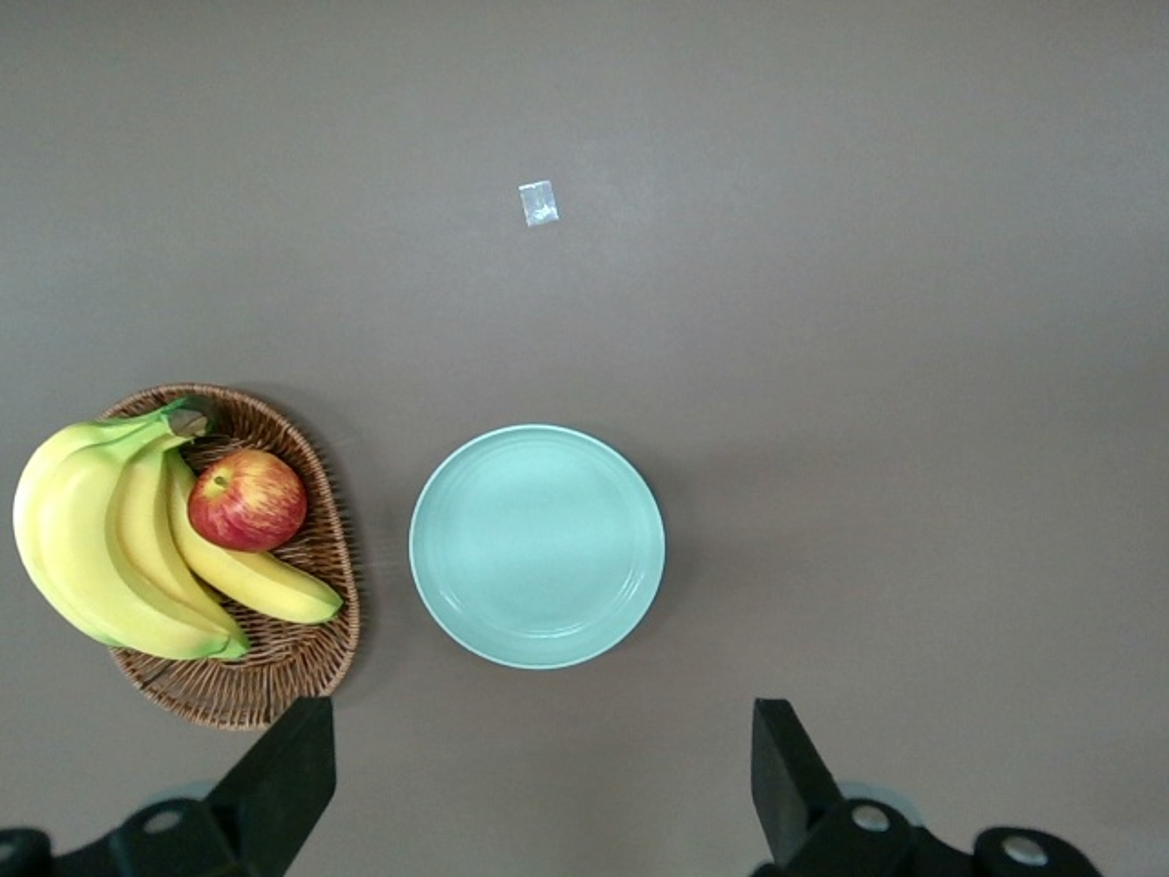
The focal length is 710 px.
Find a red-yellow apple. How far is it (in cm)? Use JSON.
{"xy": [249, 501], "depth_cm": 49.8}
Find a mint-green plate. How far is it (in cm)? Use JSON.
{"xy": [537, 534], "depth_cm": 57.1}
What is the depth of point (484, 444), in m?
0.547
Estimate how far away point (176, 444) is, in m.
0.499
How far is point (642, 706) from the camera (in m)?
0.602
